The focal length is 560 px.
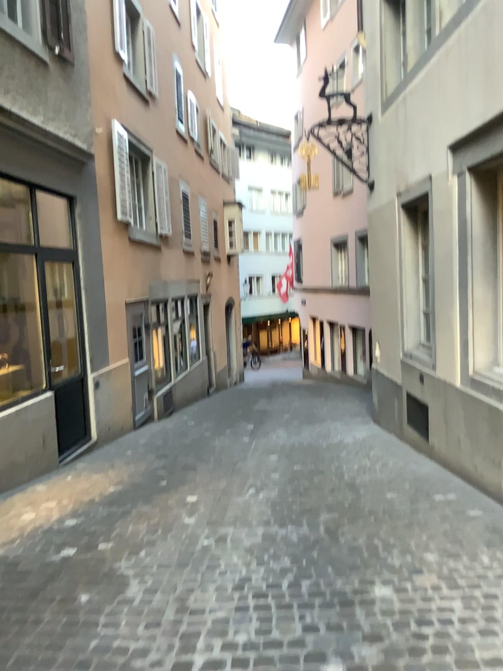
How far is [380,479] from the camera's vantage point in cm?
450

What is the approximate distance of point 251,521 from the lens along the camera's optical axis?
3.90 metres

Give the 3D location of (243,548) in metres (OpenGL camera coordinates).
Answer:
(-0.04, -1.37, -3.46)

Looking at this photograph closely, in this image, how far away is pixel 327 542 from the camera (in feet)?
11.4

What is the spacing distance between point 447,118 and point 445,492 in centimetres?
304

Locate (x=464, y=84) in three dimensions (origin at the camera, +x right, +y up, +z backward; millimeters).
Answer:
(1682, 1925, -4387)

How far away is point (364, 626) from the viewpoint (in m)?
2.51

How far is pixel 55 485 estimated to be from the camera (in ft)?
15.4

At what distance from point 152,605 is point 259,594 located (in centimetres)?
55

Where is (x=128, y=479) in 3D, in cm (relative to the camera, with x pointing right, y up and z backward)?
(-106, -131, -482)

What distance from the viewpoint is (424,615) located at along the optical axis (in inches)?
102

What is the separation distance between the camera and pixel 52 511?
13.8ft

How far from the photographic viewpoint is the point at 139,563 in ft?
10.9

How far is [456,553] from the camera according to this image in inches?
127

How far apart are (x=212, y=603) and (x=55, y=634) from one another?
2.47 feet
